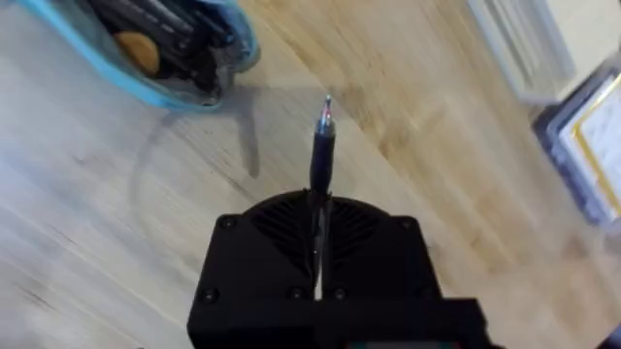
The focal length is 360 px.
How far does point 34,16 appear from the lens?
0.941 feet

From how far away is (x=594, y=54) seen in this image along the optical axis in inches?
14.56

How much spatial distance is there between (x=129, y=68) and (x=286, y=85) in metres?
0.141

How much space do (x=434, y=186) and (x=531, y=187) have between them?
14.3cm

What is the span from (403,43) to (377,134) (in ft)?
0.321

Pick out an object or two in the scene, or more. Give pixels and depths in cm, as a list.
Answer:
- framed box (592, 145): 41.8 cm

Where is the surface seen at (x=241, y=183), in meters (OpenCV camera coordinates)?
(-0.074, 0.014, 0.358)

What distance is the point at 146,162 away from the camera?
0.331 metres

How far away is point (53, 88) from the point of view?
11.82 inches

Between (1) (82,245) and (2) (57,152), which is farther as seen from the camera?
(1) (82,245)

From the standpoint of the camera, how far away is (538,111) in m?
0.432

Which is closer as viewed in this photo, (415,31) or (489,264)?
(415,31)

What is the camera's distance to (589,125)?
409 millimetres

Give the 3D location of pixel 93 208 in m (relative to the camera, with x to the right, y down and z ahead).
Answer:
(-0.204, 0.037, 0.328)

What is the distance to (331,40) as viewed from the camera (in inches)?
13.81

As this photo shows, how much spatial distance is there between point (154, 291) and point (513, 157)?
1.436 ft

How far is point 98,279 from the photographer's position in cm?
34.2

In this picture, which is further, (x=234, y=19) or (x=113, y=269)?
(x=113, y=269)
